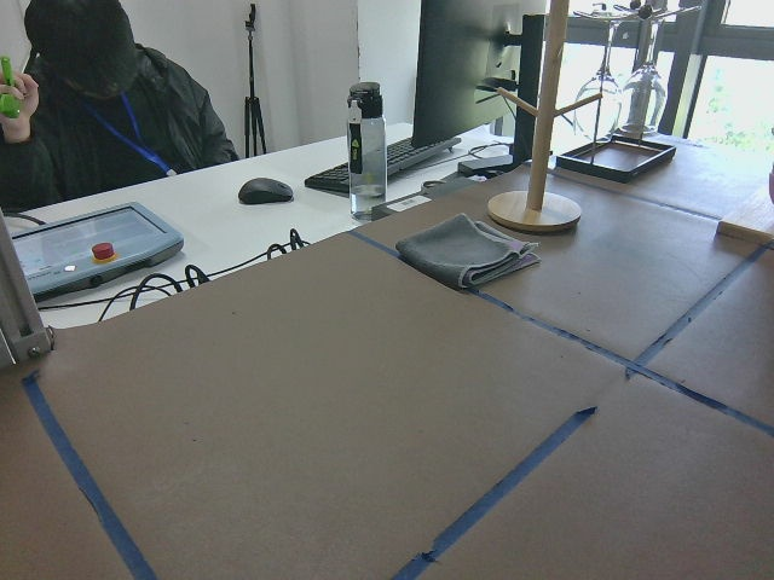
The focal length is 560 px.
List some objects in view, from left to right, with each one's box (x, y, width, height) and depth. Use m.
1. black computer mouse: [238, 178, 55, 26]; 1.107 m
2. black keyboard: [305, 138, 156, 58]; 1.266 m
3. clear water bottle: [347, 82, 40, 138]; 0.949 m
4. gray cloth: [395, 214, 144, 75]; 0.666 m
5. black computer monitor: [412, 0, 133, 175]; 0.959 m
6. wine glass: [618, 17, 48, 122]; 1.045 m

